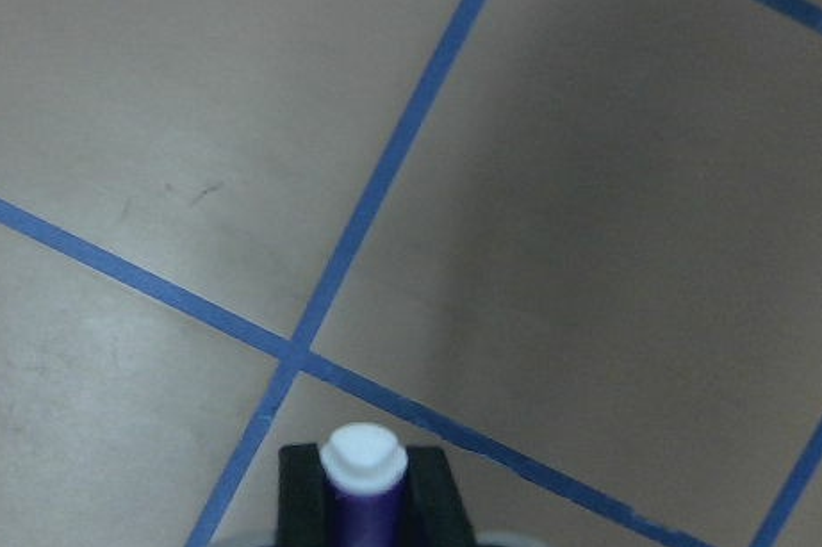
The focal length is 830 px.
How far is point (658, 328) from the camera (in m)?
0.382
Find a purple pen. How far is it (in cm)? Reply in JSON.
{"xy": [361, 457], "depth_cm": 14.7}
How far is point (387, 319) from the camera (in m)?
0.384
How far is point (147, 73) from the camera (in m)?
0.378
